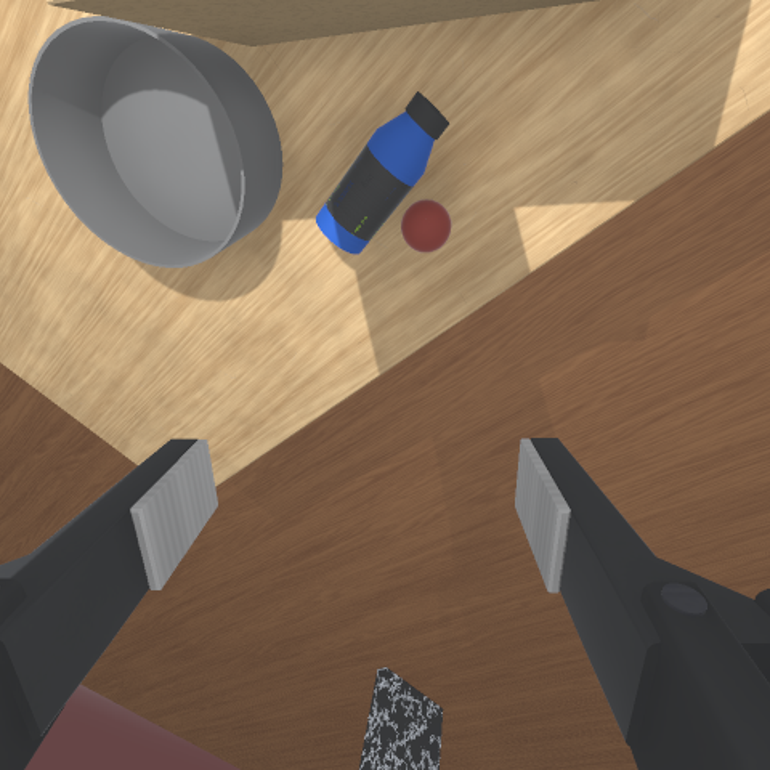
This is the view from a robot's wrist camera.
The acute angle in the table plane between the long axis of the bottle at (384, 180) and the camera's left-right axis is 51°.
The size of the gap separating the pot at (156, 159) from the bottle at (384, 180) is 0.04 m.
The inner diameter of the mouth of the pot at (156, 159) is 0.15 m.
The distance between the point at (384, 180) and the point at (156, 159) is 0.20 m.
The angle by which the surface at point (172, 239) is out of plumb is 2°.
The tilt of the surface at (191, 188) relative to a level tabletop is 0°.
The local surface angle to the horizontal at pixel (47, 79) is 89°.
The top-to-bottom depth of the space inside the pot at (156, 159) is 0.06 m.
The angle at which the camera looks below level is 55°.
